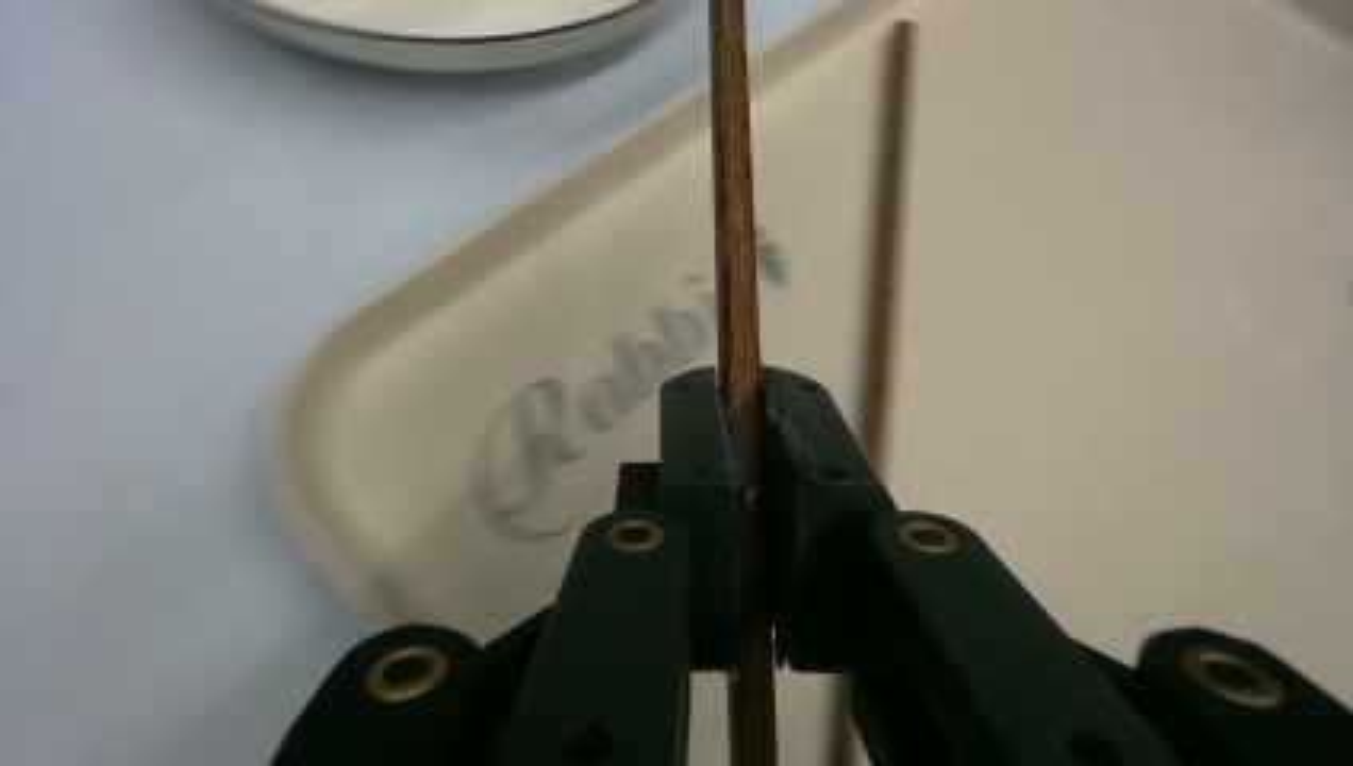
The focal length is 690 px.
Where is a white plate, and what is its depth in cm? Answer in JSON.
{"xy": [426, 43], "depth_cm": 16.9}
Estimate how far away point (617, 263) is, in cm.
18.0
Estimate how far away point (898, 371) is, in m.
0.175
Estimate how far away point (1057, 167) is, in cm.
21.3
